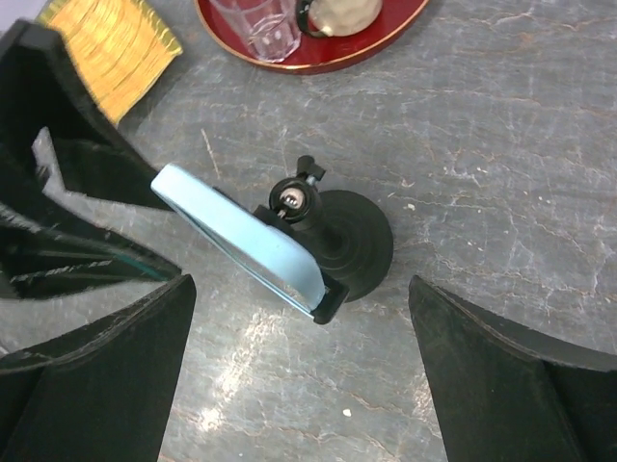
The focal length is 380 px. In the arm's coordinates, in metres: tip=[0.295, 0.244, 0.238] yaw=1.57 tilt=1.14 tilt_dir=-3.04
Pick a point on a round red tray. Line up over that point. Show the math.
Round red tray: at (333, 53)
Going straight down, the gripper lands at: (302, 284)
Error right in the image ~ -0.011 m (measured in the arm's xy plane; from this camera angle, the point appears right of the landing spot)
Error up in the image ~ 0.285 m
Image right, in the arm's axes = (cos(yaw), sin(yaw)) = (cos(1.57), sin(1.57)) = (0.001, 1.000)
Image up, in the arm's axes = (-sin(yaw), cos(yaw)) = (-1.000, 0.001)
Move = error right * image right + error up * image up = -0.011 * (0.001, 1.000) + 0.285 * (-1.000, 0.001) = (-0.285, -0.011) m
Goal = tip + move = (0.295, 0.244) + (-0.285, -0.011) = (0.010, 0.233) m
Distance to move = sqrt((-0.285)**2 + (-0.011)**2) = 0.285 m
Lined up before the move (within 0.02 m)? 0.285 >= 0.02, so no
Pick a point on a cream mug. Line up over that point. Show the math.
Cream mug: at (337, 18)
Going straight down, the gripper lands at: (302, 284)
Error right in the image ~ 0.000 m
Error up in the image ~ 0.299 m
Image right, in the arm's axes = (cos(yaw), sin(yaw)) = (cos(1.57), sin(1.57)) = (0.001, 1.000)
Image up, in the arm's axes = (-sin(yaw), cos(yaw)) = (-1.000, 0.001)
Move = error right * image right + error up * image up = 0.000 * (0.001, 1.000) + 0.299 * (-1.000, 0.001) = (-0.299, 0.000) m
Goal = tip + move = (0.295, 0.244) + (-0.299, 0.000) = (-0.004, 0.244) m
Distance to move = sqrt((-0.299)**2 + 0.000**2) = 0.299 m
Lined up before the move (within 0.02 m)? 0.299 >= 0.02, so no
